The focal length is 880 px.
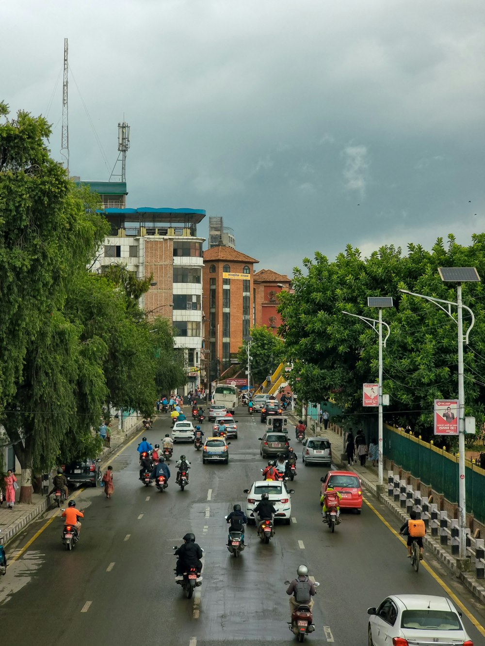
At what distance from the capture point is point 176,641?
14992 millimetres

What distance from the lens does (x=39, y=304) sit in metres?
24.6

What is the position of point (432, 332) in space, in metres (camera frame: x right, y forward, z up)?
(9.23, 42.44, -0.47)

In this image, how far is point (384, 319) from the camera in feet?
146

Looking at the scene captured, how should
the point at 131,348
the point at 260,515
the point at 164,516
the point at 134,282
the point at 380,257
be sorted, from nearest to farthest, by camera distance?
the point at 260,515 → the point at 164,516 → the point at 131,348 → the point at 380,257 → the point at 134,282

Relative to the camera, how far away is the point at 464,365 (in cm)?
4116

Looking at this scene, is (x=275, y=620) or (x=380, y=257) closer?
(x=275, y=620)

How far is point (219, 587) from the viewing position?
19141mm

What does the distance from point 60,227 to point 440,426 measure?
12.2 metres

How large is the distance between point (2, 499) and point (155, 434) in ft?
103

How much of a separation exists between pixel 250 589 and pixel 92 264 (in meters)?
24.2

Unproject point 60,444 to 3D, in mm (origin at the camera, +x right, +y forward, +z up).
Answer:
(-6778, 32656, -4525)

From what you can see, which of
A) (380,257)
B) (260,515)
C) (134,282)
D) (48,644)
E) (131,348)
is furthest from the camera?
(134,282)

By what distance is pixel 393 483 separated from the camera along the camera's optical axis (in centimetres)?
3400

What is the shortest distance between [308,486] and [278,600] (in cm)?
1962

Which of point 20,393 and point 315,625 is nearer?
point 315,625

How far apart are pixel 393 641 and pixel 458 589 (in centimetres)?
728

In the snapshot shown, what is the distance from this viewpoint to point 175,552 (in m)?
18.8

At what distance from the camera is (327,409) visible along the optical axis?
73.5 meters

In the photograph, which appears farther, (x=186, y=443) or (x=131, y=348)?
(x=186, y=443)

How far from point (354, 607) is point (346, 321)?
2999cm

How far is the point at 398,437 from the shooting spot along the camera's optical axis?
40.4 m

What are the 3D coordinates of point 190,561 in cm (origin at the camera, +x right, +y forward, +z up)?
(-108, 1812, -494)
